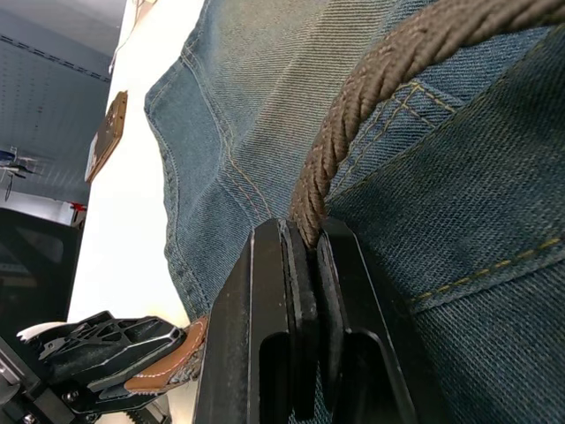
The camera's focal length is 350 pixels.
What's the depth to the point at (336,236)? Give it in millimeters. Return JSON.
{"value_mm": 78}
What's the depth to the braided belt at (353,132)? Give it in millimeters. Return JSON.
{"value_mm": 78}
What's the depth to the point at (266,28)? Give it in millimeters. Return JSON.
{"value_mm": 180}
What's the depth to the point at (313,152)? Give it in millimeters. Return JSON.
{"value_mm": 85}
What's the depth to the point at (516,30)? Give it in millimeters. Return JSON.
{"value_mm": 61}
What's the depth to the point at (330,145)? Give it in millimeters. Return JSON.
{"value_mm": 80}
